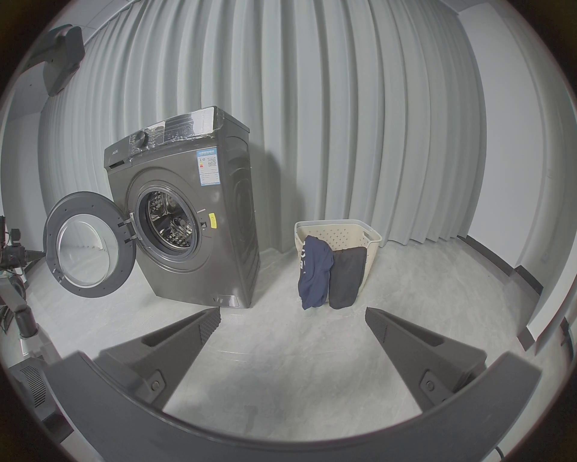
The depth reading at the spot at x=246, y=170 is 71.3cm.
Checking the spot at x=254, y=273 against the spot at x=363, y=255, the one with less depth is the spot at x=363, y=255.
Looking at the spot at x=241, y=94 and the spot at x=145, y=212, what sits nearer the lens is the spot at x=145, y=212.
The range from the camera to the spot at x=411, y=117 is 78.3cm.
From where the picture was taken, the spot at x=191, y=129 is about 36.4cm away.
